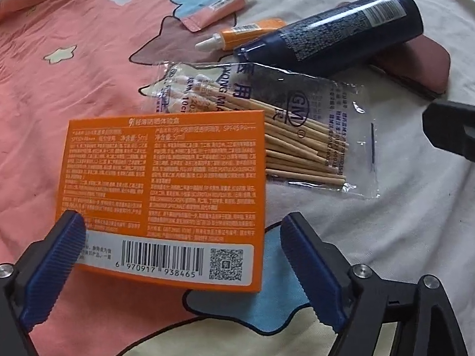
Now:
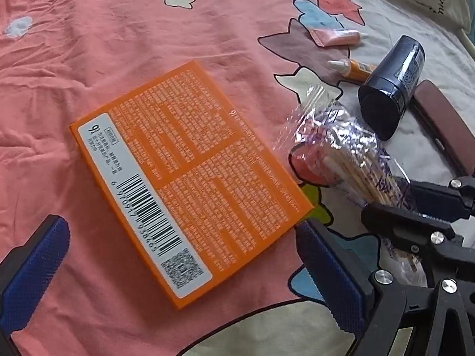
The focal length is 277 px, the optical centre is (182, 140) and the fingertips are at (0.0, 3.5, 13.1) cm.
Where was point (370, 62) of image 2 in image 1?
[263, 17]
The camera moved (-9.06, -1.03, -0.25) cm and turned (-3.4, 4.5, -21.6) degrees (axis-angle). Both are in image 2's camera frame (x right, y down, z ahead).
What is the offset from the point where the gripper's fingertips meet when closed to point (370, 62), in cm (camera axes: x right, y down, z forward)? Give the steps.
Same point in image 1: (263, 17)
Lens distortion: too large to triangulate
Depth ≈ 20.7 cm
Right of the camera ≈ 17.6 cm
Down from the camera ≈ -7.3 cm
Offset = (right, down, depth) − fingertips = (17.6, -7.3, 20.7) − (0.0, 3.5, 13.1) = (17.6, -10.8, 7.6) cm
If I closed now, would that point be between the fingertips? no
